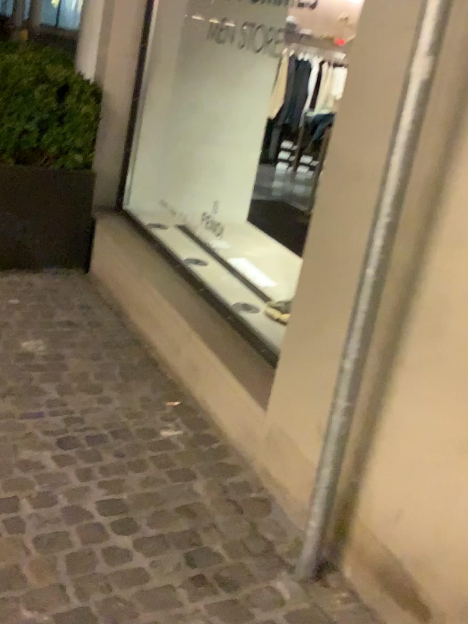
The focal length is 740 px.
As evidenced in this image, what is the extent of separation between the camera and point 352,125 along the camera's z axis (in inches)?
80.4

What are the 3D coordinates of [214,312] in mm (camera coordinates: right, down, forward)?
(-82, 0, 3167)

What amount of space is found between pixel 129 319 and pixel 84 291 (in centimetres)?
48

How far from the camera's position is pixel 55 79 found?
12.9 ft

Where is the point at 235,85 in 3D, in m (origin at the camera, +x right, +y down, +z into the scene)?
(0.01, -1.40, 4.51)

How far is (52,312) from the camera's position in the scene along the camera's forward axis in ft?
11.8

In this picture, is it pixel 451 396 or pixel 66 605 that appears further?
pixel 66 605

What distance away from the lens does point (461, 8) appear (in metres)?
1.62

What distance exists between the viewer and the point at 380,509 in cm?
194

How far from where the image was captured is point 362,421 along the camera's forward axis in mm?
1937

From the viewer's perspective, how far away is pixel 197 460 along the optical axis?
8.39 feet

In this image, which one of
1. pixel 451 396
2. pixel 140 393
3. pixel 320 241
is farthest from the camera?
pixel 140 393

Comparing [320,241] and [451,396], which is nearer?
[451,396]

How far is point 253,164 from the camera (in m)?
4.64

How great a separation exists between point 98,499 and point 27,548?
0.29 meters

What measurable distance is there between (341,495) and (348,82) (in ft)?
3.73

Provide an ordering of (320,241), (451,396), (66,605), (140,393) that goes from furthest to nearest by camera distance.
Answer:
(140,393) > (320,241) > (66,605) > (451,396)

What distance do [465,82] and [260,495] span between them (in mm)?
1388

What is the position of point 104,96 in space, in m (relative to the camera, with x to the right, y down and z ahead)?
(-0.74, -1.23, 4.19)

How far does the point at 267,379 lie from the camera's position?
259cm

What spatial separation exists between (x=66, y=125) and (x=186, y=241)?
0.90 metres

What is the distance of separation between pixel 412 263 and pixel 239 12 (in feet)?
10.1

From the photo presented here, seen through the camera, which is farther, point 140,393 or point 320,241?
point 140,393
